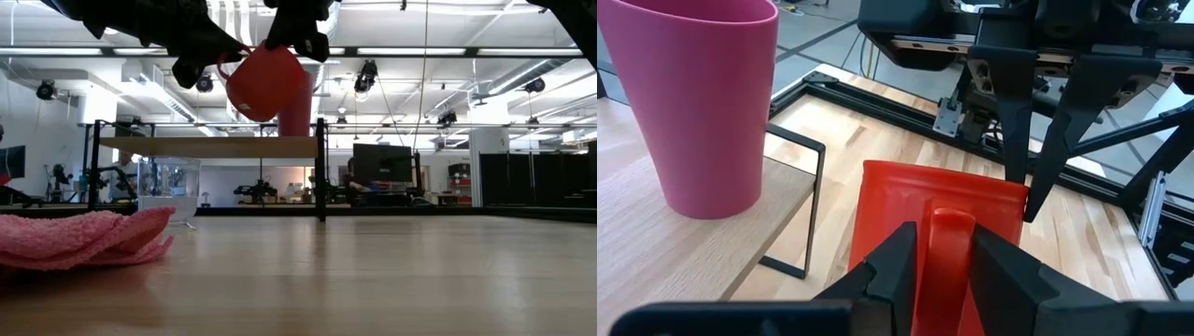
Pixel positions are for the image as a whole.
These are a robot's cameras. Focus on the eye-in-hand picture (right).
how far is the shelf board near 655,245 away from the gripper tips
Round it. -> ~18 centimeters
